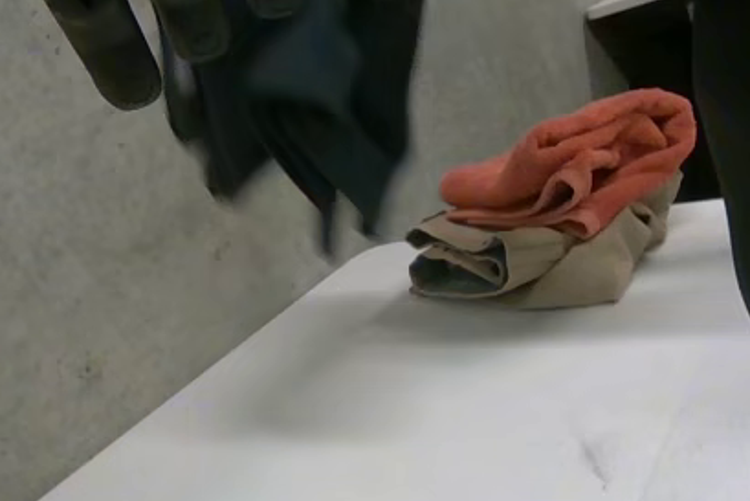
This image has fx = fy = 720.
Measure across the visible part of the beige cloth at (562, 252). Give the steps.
Real size ≈ 25.6 cm
Endpoints: (411, 278), (664, 235)
Apparent size = √((664 − 411)² + (278 − 235)²) = 257 px
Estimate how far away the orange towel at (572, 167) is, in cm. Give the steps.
Real size ≈ 10.5 cm
Endpoints: (549, 122), (603, 226)
Apparent size = √((603 − 549)² + (226 − 122)²) = 117 px
Distance = focal length × real size / apparent size = 720 × 10.5 / 117 = 64.6 cm
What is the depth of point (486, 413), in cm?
52.5
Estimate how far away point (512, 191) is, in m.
0.682
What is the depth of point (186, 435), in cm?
67.2
